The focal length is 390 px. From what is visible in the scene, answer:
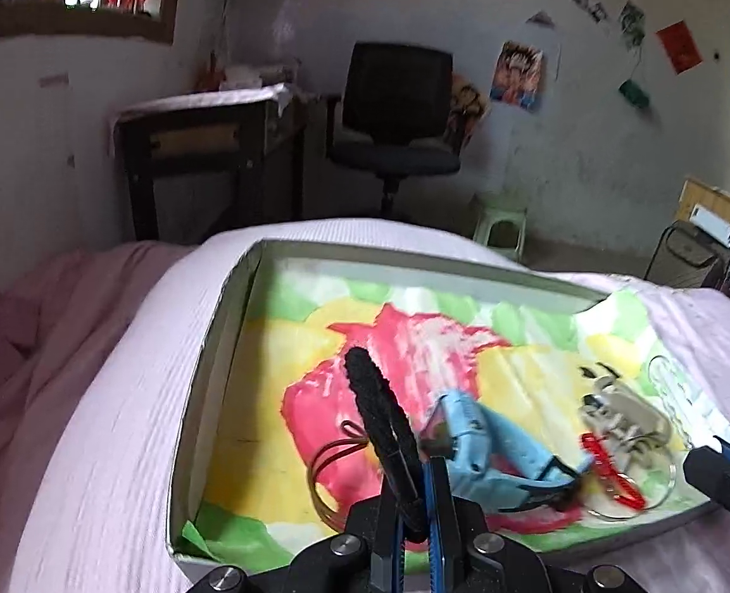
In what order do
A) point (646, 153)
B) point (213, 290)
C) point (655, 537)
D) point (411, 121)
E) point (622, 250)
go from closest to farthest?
point (655, 537) < point (213, 290) < point (411, 121) < point (646, 153) < point (622, 250)

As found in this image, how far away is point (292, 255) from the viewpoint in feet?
1.019

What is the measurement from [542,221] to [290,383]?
229.6 centimetres

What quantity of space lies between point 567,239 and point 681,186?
3.347 ft

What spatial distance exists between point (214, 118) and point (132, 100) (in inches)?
12.17

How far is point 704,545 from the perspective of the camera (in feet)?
0.424

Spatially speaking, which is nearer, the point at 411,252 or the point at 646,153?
the point at 411,252

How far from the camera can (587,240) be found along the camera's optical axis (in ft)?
7.261

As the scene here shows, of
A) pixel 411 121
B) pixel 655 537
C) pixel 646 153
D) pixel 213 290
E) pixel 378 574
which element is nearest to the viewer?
pixel 378 574

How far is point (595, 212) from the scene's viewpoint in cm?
212.4

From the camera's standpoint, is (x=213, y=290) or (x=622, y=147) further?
(x=622, y=147)

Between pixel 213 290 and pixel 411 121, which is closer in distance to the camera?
pixel 213 290

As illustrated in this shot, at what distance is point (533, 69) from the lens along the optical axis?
171.1 cm

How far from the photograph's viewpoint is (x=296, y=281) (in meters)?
0.297

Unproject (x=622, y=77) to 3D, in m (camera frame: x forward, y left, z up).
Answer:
(1.667, -1.418, 1.397)

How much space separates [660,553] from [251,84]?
61.16 inches

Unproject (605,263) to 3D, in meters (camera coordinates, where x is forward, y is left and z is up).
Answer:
(2.093, -1.469, 0.263)

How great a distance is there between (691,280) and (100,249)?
1.831 m

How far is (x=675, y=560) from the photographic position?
12.4 cm

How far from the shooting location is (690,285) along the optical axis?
108.4 centimetres

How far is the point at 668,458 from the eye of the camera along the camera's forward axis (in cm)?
19.3

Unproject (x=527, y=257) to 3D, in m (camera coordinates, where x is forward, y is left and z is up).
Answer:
(1.964, -0.855, 0.230)

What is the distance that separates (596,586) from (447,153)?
1624 mm
